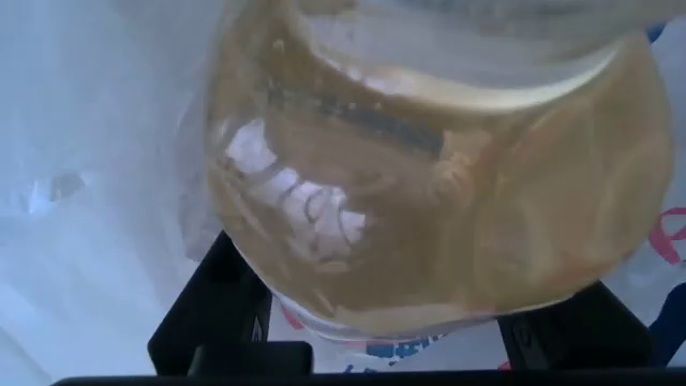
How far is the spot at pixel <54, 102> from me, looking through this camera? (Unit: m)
0.131 meters

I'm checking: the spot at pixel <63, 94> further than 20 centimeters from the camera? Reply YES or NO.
NO

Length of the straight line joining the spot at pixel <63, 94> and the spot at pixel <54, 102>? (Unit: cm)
0.4 centimeters

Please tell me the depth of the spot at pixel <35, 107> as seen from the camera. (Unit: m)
0.129 meters

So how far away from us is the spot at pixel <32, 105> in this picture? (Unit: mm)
128 millimeters

